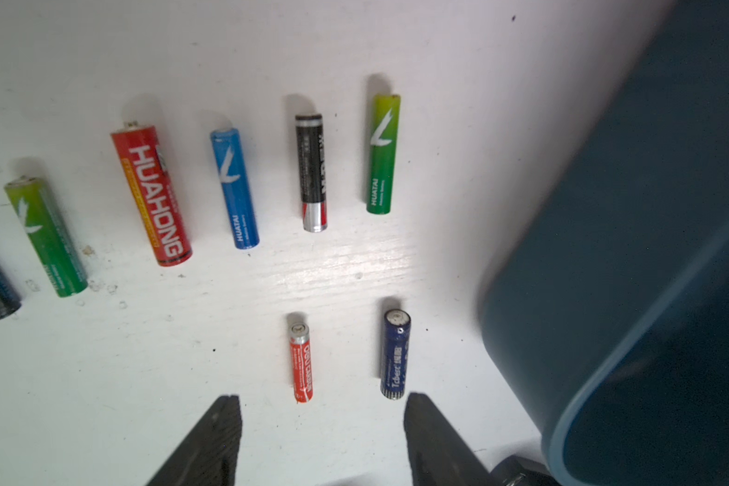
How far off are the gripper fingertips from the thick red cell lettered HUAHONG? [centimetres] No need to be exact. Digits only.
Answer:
9
